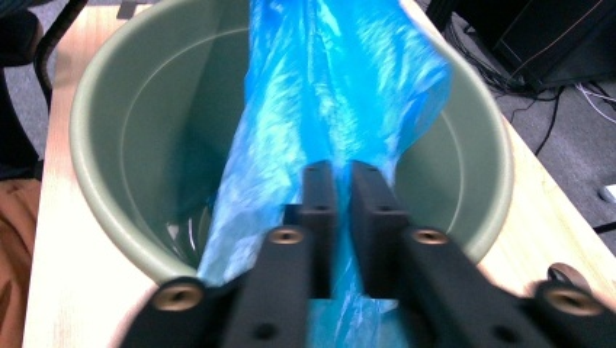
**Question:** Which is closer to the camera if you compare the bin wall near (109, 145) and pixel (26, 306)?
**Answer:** bin wall near (109, 145)

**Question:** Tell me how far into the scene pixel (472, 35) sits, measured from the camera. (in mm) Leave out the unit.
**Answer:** 1620

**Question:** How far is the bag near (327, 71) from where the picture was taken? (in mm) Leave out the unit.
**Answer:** 139

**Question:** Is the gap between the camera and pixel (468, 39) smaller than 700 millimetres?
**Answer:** No.

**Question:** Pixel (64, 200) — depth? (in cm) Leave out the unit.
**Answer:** 31.4

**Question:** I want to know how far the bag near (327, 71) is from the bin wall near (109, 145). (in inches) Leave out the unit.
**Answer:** 4.2

